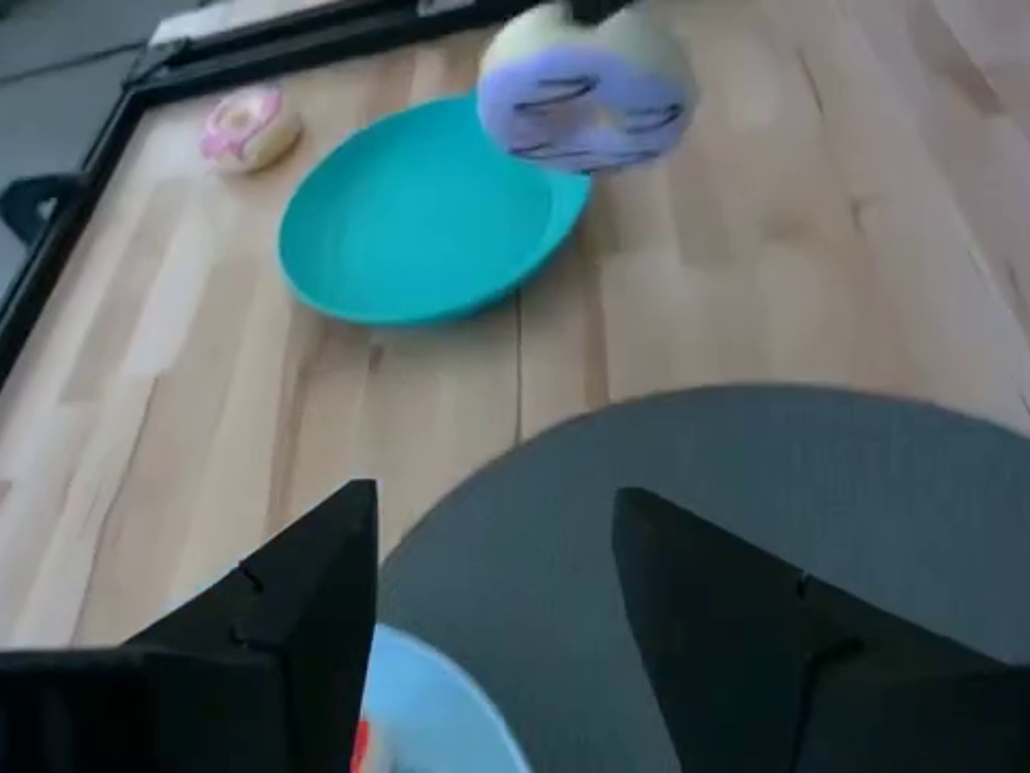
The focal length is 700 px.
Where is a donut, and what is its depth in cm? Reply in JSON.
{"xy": [586, 86], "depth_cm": 23.8}
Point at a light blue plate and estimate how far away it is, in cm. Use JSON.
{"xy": [428, 217], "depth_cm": 44.3}
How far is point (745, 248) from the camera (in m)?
0.36
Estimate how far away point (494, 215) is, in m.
0.43
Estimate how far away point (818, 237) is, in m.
0.35
